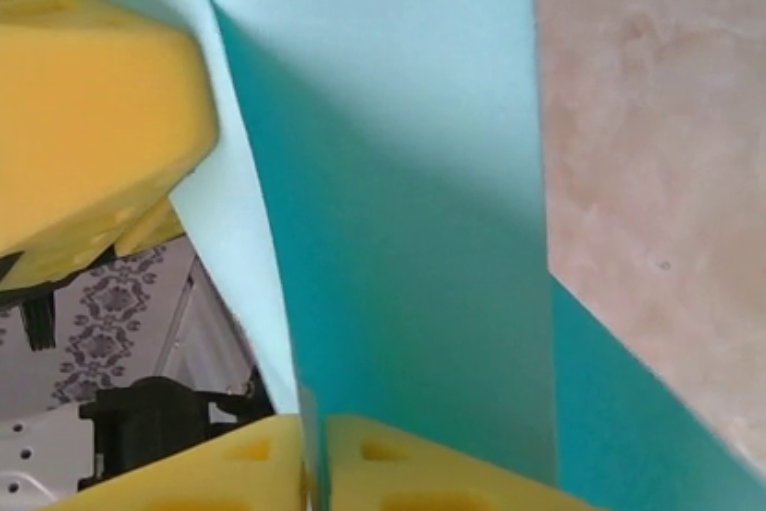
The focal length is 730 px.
1. Distance, please: fingertips to the light-blue paper near 344,238. In centimeters, please. Roughly is fine. Leave out the unit.
3
